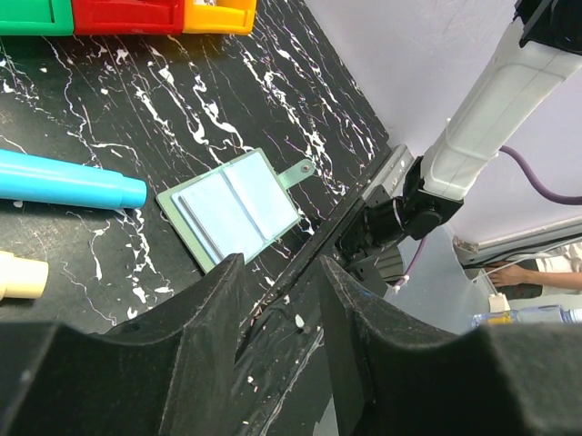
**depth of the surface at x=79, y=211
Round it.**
28 cm

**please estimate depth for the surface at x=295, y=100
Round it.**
55 cm

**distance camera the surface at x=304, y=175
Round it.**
45 cm

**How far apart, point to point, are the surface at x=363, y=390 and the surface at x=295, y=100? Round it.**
53 cm

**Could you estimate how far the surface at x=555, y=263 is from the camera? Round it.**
143 cm

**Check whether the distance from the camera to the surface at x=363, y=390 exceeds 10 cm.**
No

